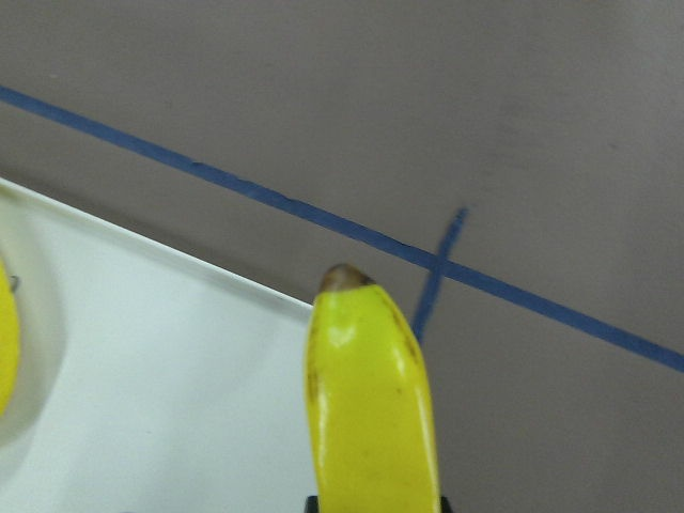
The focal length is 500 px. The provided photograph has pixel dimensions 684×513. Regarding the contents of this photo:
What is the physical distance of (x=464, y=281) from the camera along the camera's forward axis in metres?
0.305

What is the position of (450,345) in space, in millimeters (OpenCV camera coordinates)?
(65, 52, 302)

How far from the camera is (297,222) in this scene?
31.1 centimetres

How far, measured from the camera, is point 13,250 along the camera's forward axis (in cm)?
31.1

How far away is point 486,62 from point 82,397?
0.326m

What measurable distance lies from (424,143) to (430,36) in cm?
7.1

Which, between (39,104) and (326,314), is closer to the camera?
(326,314)

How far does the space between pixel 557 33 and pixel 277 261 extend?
23.0 centimetres

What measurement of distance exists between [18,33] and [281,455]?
32.2 centimetres

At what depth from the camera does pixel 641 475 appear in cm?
29.2

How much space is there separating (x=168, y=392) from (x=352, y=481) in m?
0.201

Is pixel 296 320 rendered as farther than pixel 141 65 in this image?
No

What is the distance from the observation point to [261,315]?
0.303m

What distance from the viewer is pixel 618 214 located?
1.004 ft

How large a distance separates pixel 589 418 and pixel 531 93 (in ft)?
0.664

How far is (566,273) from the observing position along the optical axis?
0.996 ft

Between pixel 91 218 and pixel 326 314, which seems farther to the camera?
pixel 91 218

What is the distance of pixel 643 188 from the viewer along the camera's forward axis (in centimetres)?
30.7

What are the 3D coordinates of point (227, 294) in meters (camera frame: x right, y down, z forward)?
(-0.071, 0.022, 0.305)

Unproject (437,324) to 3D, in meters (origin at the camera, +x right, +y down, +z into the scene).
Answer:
(0.058, 0.040, 0.303)

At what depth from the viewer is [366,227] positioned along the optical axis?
0.309m

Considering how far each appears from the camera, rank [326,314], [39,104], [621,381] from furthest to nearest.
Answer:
[39,104], [621,381], [326,314]

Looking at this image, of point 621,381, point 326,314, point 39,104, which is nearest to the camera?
point 326,314
